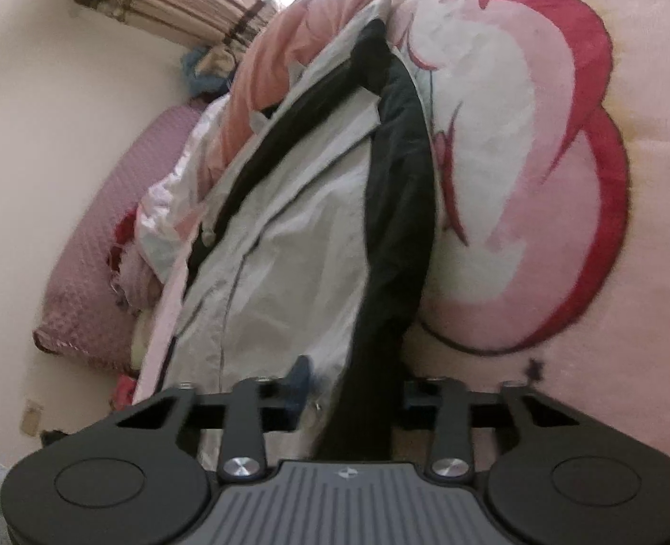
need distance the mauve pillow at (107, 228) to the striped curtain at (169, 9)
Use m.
1.9

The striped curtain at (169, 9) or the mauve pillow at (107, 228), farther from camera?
striped curtain

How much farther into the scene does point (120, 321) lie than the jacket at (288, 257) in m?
1.1

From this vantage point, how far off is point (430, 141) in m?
0.2

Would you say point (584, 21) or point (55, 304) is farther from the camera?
point (55, 304)

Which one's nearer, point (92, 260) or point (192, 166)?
point (192, 166)

